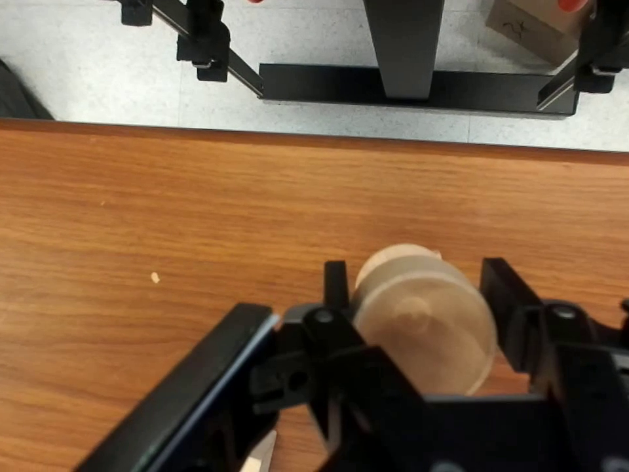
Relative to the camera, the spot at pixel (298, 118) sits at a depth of 102.1 cm.
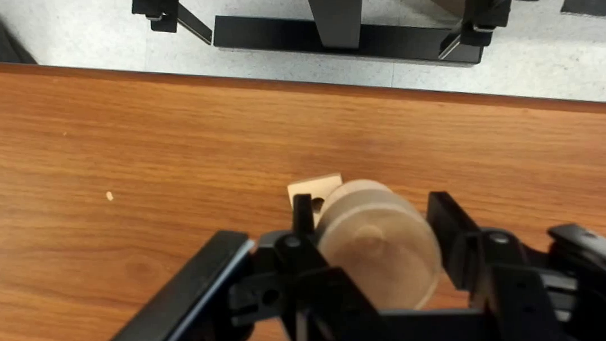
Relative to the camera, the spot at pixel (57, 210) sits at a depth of 27.2 cm.
